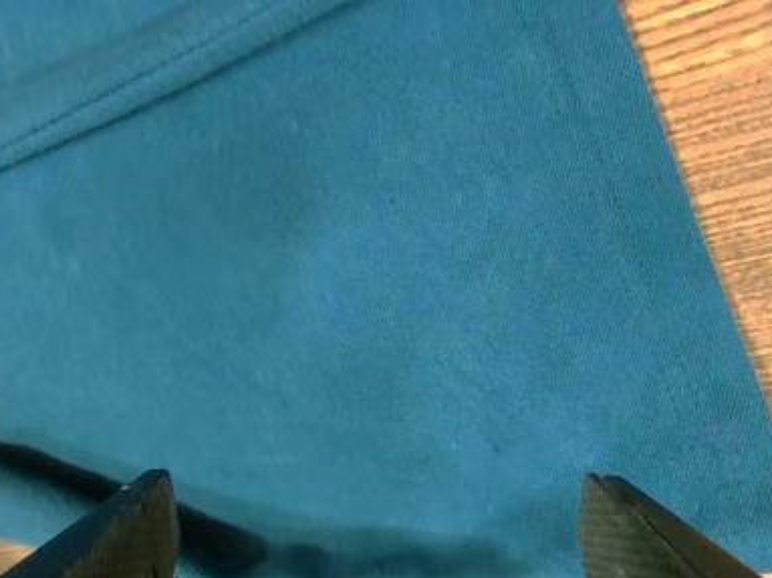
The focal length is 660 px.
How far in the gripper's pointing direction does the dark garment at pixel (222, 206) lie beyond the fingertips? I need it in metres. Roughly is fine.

0.13 m more.

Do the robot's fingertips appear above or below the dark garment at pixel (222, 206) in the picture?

The robot's fingertips appear below the dark garment at pixel (222, 206) in the picture.

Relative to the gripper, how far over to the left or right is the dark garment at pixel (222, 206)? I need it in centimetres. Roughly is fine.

It's 6 cm to the left.

